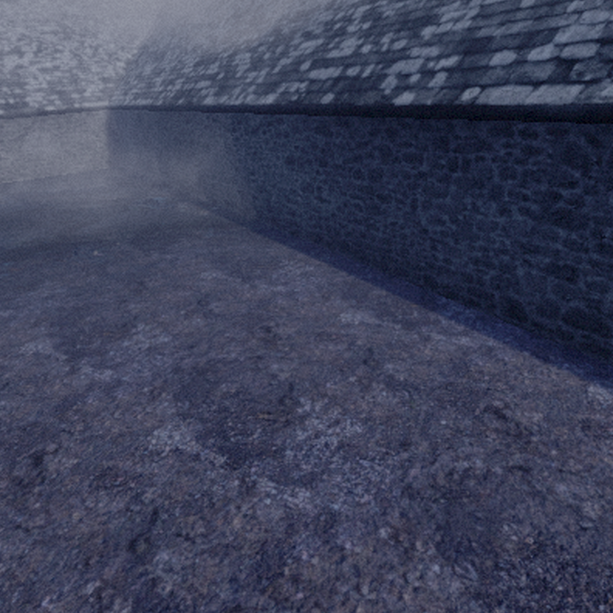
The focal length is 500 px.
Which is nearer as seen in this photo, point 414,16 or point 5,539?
point 5,539

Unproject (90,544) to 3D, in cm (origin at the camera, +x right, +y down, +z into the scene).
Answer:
(-175, 191, 408)

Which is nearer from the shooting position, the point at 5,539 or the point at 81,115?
the point at 5,539

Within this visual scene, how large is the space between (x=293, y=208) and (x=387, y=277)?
11.0ft

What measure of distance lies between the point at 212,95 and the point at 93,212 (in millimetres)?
5269

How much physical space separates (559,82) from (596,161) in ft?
3.29

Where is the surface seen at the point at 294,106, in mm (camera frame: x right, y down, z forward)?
(-241, -3978, 9538)

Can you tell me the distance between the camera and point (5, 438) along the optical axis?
17.5ft

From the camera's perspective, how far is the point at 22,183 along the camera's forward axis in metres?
21.2

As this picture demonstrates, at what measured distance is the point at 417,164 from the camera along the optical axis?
24.9 feet

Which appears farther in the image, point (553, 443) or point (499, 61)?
point (499, 61)

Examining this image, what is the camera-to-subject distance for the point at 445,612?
11.4 ft

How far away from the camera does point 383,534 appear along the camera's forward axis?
4.04 meters

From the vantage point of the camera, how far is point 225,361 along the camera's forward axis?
257 inches

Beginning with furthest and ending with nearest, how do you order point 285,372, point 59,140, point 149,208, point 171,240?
point 59,140
point 149,208
point 171,240
point 285,372

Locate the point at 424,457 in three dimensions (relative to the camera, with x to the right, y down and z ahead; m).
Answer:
(1.10, 1.39, 4.77)

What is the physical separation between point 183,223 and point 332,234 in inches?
194

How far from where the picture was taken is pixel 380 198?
853 centimetres

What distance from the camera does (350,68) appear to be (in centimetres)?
887

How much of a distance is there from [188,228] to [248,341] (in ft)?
21.6

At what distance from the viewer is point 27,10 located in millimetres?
23836

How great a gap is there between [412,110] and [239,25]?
10851mm

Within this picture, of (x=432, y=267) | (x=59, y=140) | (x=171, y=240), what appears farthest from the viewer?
(x=59, y=140)
